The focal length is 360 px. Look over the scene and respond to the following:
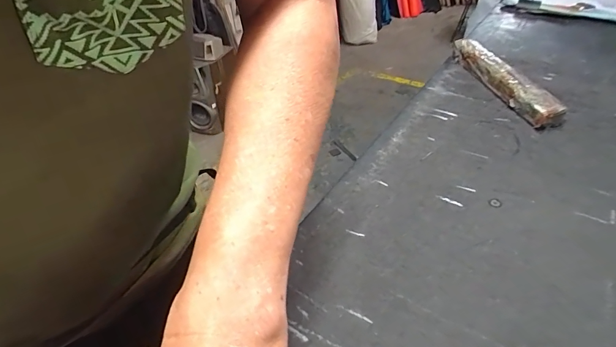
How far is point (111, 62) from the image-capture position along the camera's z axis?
21.8 cm

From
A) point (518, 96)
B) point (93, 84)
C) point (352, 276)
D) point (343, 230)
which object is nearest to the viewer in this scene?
point (93, 84)

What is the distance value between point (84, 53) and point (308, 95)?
0.132m

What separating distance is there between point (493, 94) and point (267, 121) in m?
0.495

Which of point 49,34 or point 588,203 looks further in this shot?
point 588,203

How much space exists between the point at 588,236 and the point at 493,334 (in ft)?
0.558

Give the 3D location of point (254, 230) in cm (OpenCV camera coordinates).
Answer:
(-2.9, 3.1, 19.4)

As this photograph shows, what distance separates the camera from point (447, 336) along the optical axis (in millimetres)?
279

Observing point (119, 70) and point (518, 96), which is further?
point (518, 96)

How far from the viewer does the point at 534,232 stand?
359 mm

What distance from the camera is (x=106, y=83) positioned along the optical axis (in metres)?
0.225

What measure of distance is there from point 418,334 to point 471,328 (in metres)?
0.044

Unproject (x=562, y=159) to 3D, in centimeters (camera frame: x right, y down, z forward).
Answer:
(34.4, -1.9, 48.7)

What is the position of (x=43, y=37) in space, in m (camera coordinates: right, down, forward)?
(-0.136, -0.069, 0.185)

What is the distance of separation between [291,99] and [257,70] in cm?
3.1

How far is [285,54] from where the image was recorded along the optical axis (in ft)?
0.774

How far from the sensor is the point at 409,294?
310 mm

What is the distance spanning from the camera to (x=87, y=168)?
9.72 inches

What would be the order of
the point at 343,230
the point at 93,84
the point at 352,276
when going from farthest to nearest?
the point at 343,230
the point at 352,276
the point at 93,84

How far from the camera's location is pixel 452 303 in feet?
0.984

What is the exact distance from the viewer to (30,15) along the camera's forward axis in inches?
6.84

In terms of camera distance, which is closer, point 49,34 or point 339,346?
point 49,34

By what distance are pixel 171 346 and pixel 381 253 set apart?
0.721 ft
